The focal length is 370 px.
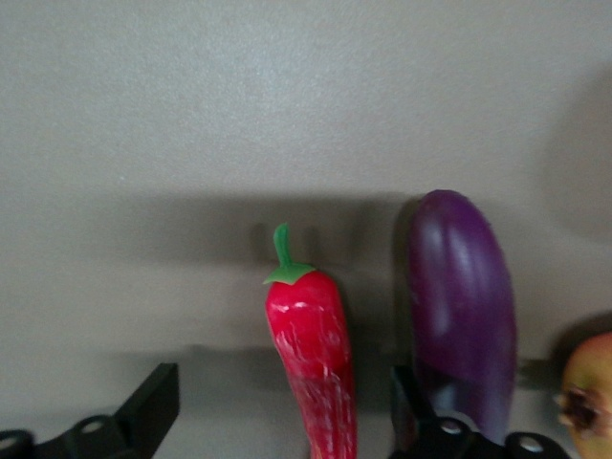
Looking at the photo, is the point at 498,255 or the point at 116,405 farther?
the point at 116,405

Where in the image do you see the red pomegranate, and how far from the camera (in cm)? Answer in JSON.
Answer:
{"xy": [585, 396], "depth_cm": 15.0}

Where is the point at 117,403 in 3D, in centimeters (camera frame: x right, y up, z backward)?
(-9.0, -7.9, -17.2)

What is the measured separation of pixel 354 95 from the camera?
0.493 feet

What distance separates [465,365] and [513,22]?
0.137 m

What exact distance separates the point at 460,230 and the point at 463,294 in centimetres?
2.3

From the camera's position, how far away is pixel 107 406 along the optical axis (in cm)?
17.2

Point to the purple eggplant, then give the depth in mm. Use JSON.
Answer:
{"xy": [464, 316], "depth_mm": 135}

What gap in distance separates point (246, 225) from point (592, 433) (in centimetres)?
16.3

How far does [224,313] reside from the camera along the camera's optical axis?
167 mm

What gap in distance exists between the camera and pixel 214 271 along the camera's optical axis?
0.531ft

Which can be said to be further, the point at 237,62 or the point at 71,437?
the point at 237,62

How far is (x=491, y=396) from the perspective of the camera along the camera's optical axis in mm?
141

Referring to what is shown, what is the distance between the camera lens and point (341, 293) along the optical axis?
6.64 inches

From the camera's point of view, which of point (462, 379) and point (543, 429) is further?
point (543, 429)

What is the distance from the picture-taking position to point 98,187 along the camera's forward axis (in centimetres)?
15.1

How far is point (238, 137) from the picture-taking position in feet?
0.494

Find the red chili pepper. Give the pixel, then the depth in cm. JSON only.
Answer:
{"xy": [311, 335], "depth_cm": 14.6}

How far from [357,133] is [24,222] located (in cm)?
14.3

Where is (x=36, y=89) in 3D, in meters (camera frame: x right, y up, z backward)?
(-0.105, 0.056, -0.142)
